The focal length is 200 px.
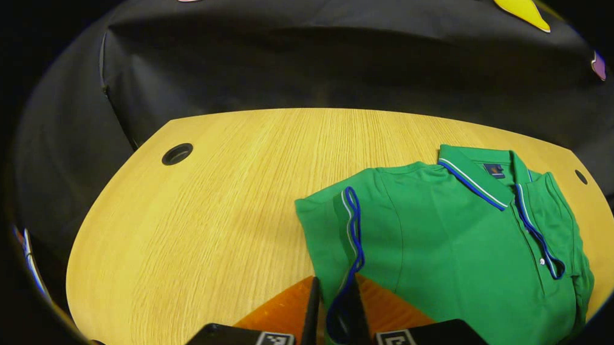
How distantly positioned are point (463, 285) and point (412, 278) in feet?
0.16

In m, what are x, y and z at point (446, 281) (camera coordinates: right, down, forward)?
(0.105, 0.094, 0.098)

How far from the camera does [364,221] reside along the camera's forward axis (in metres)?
0.15

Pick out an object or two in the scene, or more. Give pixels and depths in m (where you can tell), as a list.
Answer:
- shirt [449,242]: 0.121 m
- worktop [200,211]

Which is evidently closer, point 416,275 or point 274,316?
point 274,316

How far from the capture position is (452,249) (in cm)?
11.6

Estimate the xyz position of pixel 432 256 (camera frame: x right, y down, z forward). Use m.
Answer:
(0.098, 0.074, 0.117)

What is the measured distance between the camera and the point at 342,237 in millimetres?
142

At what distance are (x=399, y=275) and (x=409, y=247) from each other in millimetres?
28

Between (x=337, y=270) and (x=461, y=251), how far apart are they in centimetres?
10.9

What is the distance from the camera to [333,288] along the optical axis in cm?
11.4

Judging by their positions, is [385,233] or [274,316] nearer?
[274,316]

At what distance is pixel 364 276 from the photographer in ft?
0.38

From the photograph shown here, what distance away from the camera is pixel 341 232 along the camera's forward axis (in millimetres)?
145

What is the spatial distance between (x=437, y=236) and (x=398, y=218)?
0.132 feet

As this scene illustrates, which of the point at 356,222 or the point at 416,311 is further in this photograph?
the point at 356,222

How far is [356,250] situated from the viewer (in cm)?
13.1

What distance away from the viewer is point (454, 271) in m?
0.10
